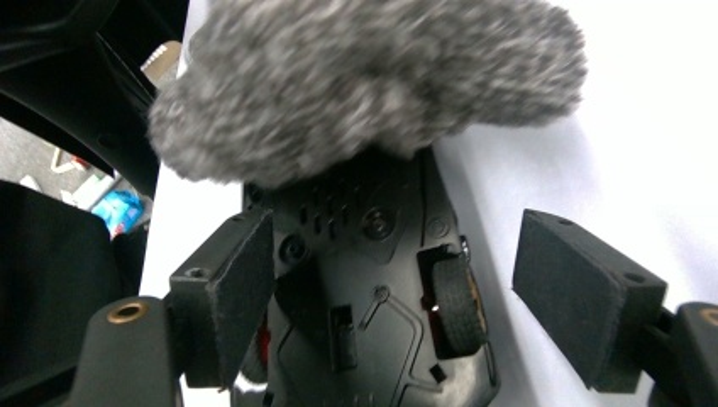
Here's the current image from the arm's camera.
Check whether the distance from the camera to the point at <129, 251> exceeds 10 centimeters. yes
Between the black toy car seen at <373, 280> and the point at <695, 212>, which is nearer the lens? the black toy car seen at <373, 280>
